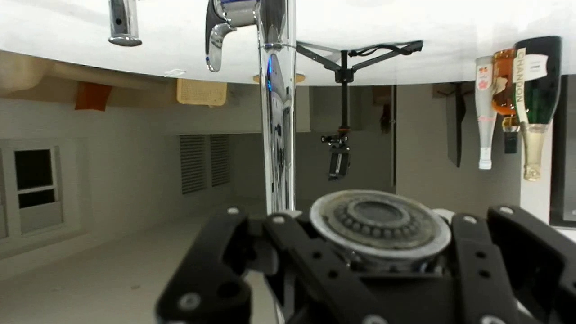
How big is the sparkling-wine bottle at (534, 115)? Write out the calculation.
Physical size: about 32.8 cm
Opposite edges: (532, 180), (538, 37)
Size in pixels = sqrt((538 - 532)^2 + (180 - 37)^2) = 143 px
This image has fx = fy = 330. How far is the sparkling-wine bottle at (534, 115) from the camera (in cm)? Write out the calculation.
Depth = focal length * physical size / size in pixels = 330 * 32.8 / 143 = 75.7 cm
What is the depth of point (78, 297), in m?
3.401
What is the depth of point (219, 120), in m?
5.606
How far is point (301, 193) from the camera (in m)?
7.349
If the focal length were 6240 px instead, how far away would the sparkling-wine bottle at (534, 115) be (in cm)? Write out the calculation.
Depth = focal length * physical size / size in pixels = 6240 * 32.8 / 143 = 1431.3 cm
